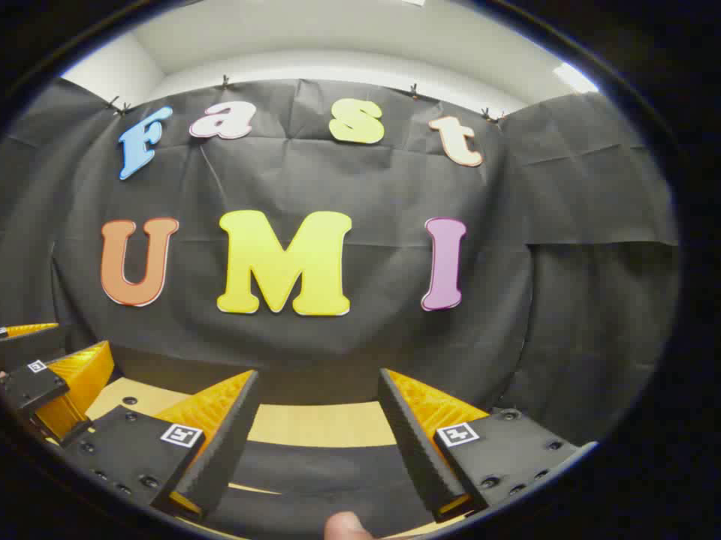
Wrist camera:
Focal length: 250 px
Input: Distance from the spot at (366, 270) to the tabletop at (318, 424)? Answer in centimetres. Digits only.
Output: 50.5
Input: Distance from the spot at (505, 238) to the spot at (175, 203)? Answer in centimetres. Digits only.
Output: 111.2
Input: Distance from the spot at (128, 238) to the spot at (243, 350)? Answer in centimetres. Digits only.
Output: 51.6
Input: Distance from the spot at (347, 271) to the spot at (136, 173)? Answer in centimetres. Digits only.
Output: 75.6
